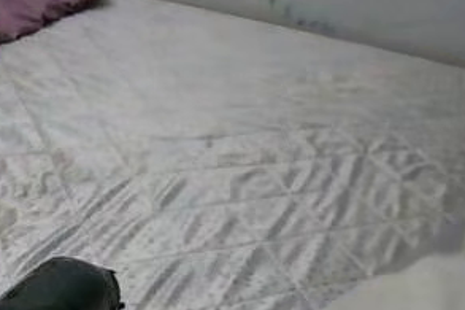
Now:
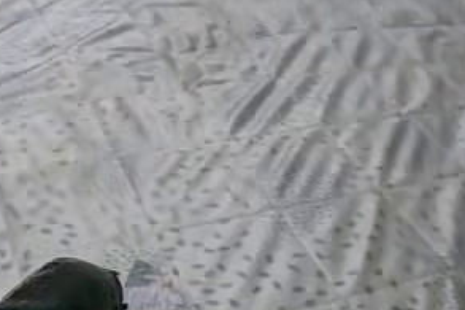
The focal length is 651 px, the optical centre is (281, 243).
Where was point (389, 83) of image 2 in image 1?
[184, 223]
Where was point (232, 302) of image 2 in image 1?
out of view
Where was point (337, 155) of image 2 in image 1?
hidden
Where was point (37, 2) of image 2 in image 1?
out of view
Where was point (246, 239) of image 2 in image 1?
out of view
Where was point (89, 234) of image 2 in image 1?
out of view
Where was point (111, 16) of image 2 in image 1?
out of view
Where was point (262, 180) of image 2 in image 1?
out of view
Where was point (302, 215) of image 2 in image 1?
out of view
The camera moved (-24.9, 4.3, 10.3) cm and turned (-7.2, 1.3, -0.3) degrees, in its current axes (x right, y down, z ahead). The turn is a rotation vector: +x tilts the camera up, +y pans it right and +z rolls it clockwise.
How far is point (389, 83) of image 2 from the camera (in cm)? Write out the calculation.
In image 1: (184, 223)
Lens distortion: small
Corrected for the turn = (184, 223) rotated by (7.2, -1.3, 0.3) degrees = (168, 140)
Parallax in x = 168 - 389 = -221 px
Pixels from centre = 168 - 281 = -113 px
Depth = (focal length · move right - pixels from centre · move ahead) / parallax = (651 · (-24.9) - (-113) · 10.3) / (-221) = (-16209.9 - (-1163.9)) / (-221) = -15046 / (-221) = 68.1 cm
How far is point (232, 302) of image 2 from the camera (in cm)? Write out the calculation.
In image 1: out of view, so can't triangulate
Estimated depth ≈ 42.7 cm
